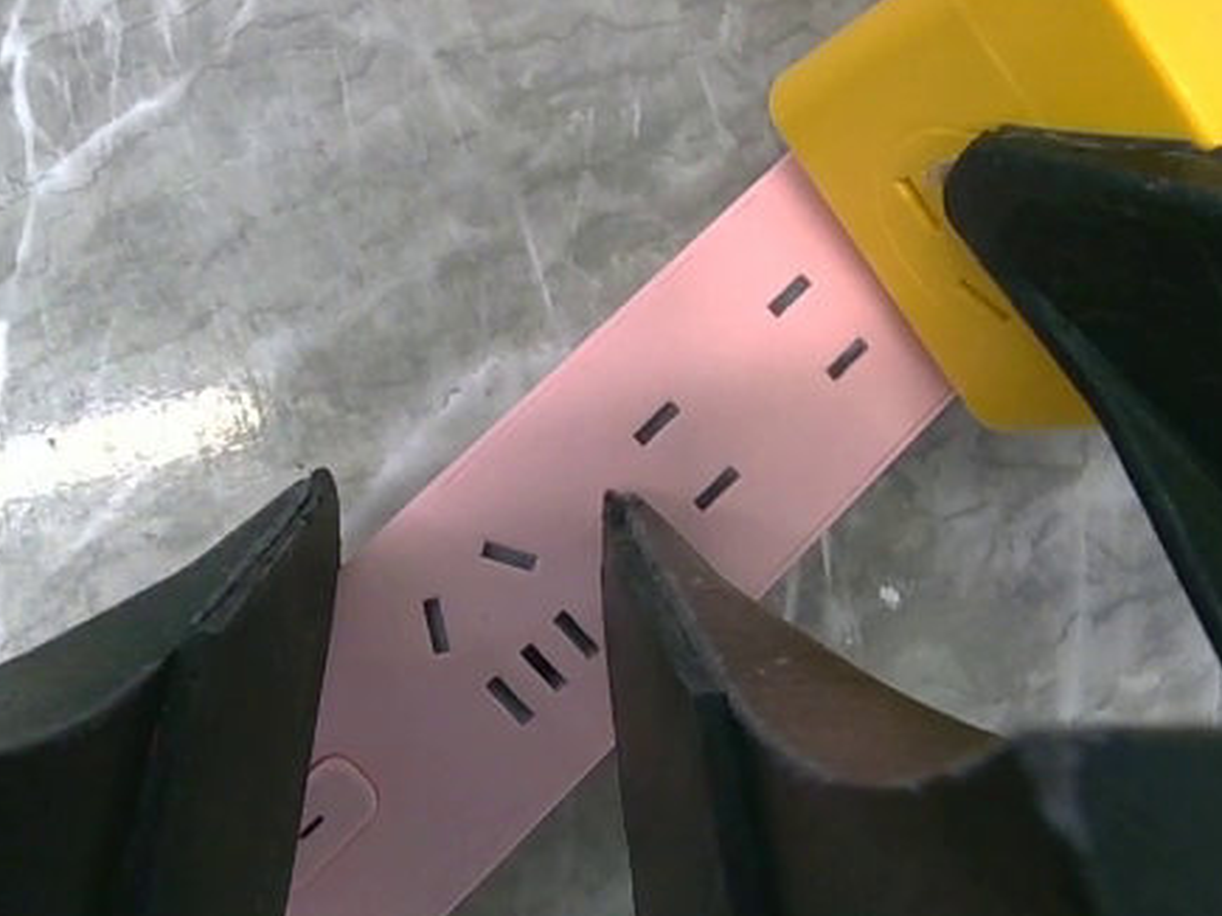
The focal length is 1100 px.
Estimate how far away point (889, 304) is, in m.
0.157
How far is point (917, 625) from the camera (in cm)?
18.9
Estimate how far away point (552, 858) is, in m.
0.176
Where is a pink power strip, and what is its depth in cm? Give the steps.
Position in the image: (757, 386)
Edge pixels: (422, 495), (606, 676)
Size in the image = sqrt((606 - 422)^2 + (676 - 495)^2) = 258 px
Real size ≈ 3.6 cm
Depth = focal length * real size / size in the image = 1100 * 3.6 / 258 = 15.3 cm
